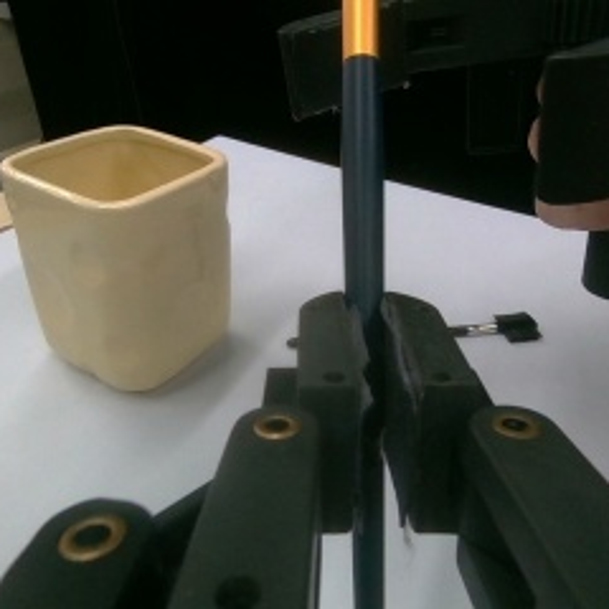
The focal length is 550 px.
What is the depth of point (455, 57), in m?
0.17
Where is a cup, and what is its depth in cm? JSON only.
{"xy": [107, 260], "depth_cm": 23.4}
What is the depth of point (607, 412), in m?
0.30
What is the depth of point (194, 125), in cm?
125.9
